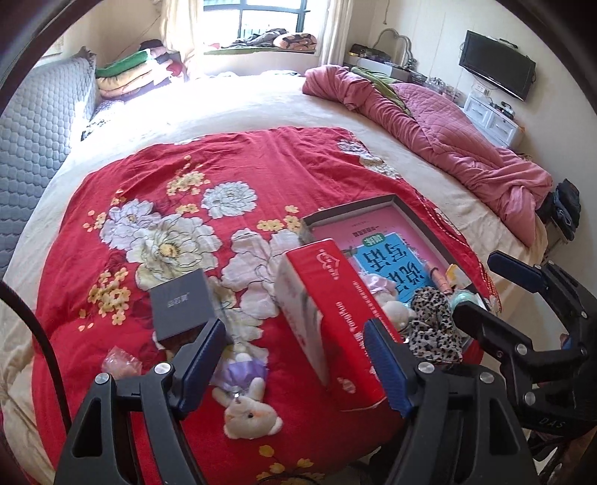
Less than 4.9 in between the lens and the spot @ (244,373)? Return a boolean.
false

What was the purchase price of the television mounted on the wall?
The price of the television cannot be determined from the photo.

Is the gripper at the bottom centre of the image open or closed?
Open

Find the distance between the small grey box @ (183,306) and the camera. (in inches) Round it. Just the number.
9

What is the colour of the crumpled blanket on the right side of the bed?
Pink

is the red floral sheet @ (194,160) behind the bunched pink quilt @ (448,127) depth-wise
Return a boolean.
false

